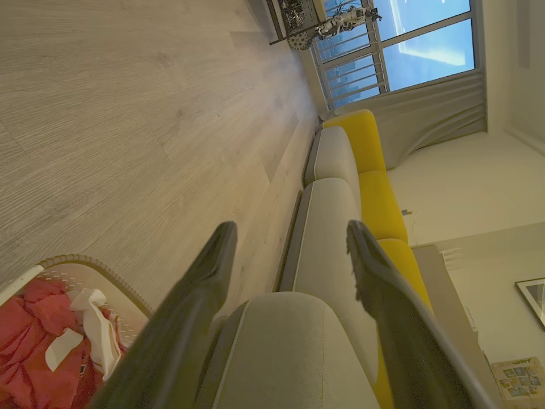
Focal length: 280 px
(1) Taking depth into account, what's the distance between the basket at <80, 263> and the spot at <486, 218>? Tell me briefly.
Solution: Roughly 2.73 m in a straight line.
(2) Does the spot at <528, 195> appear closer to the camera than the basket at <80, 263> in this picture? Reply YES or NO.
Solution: NO
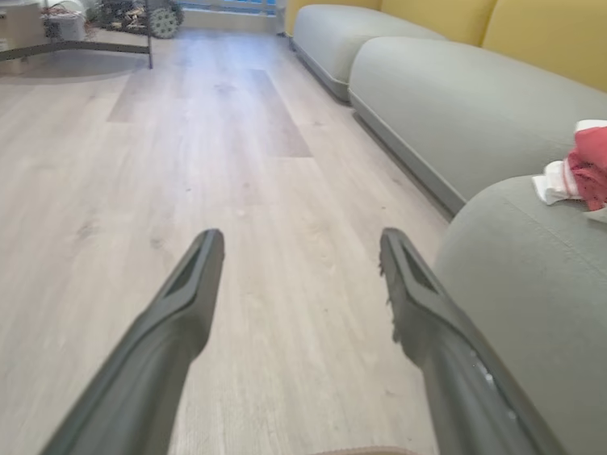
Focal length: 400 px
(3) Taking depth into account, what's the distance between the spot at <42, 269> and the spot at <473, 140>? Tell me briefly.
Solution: Roughly 1.00 m in a straight line.
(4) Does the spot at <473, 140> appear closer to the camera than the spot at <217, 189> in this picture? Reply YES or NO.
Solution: YES
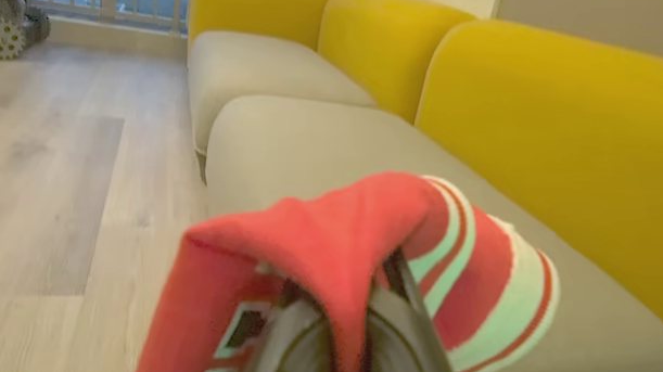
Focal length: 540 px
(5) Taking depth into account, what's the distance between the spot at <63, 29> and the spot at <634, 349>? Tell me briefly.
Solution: Roughly 3.38 m in a straight line.
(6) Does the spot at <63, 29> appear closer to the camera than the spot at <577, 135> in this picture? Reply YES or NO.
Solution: NO
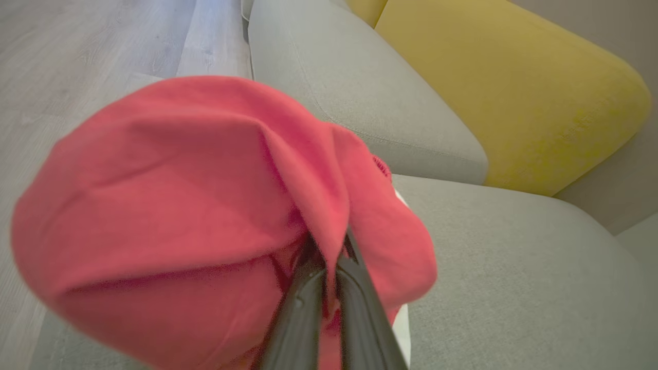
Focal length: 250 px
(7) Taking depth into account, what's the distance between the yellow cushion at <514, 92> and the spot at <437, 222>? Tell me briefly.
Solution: Roughly 0.58 m in a straight line.
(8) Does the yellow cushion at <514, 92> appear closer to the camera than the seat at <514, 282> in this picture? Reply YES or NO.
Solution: NO
